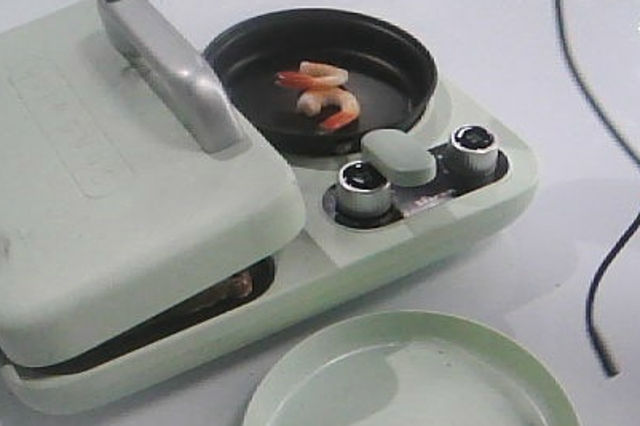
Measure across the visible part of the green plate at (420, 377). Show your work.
Physical size ≈ 18.2 cm
Edge pixels: (246, 414), (575, 416)
Apparent size = √((575 − 246)² + (416 − 414)²) = 329 px
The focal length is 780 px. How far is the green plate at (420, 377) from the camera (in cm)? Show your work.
Depth = focal length × physical size ÷ apparent size = 780 × 18.2 ÷ 329 = 43.1 cm
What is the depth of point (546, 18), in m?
0.80
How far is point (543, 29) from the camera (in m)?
0.78
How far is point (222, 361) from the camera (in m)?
0.47
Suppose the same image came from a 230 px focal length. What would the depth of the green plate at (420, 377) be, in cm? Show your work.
Depth = focal length × physical size ÷ apparent size = 230 × 18.2 ÷ 329 = 12.7 cm
